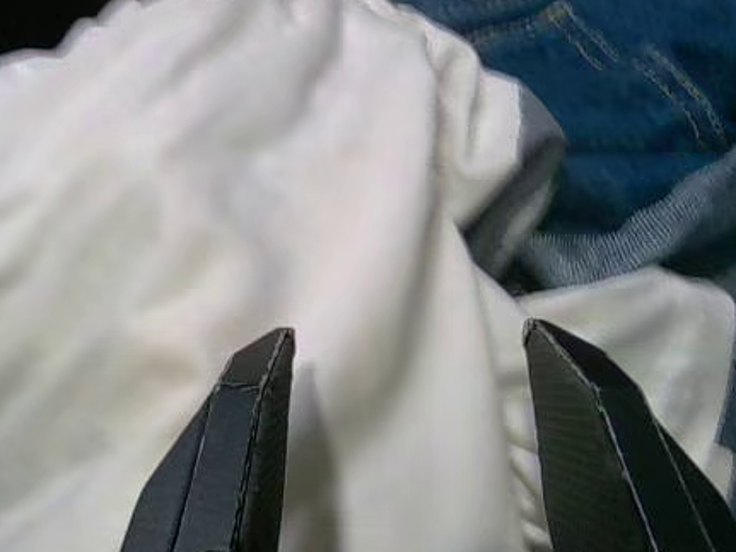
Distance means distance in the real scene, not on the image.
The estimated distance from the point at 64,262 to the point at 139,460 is 5.1cm.
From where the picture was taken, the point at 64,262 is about 15.6cm away.
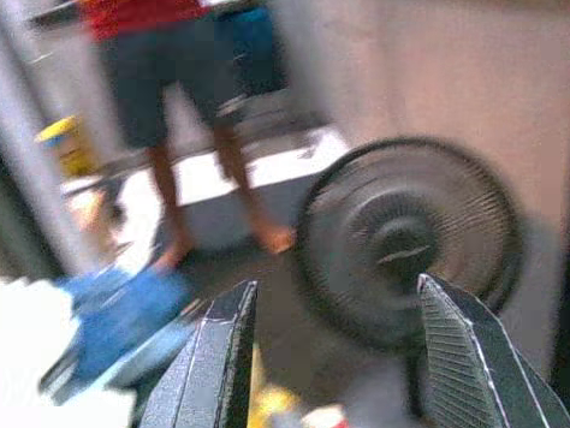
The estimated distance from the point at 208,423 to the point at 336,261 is 67.0cm.
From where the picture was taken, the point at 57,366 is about 34.7cm away.
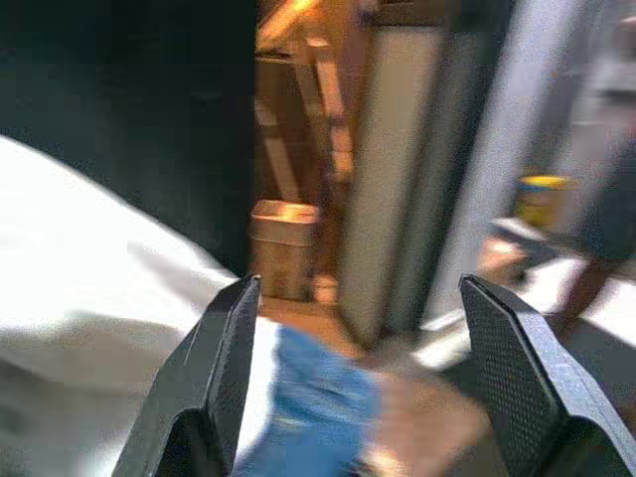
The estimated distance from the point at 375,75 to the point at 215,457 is 103.5cm.
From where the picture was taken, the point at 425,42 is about 86.1cm away.
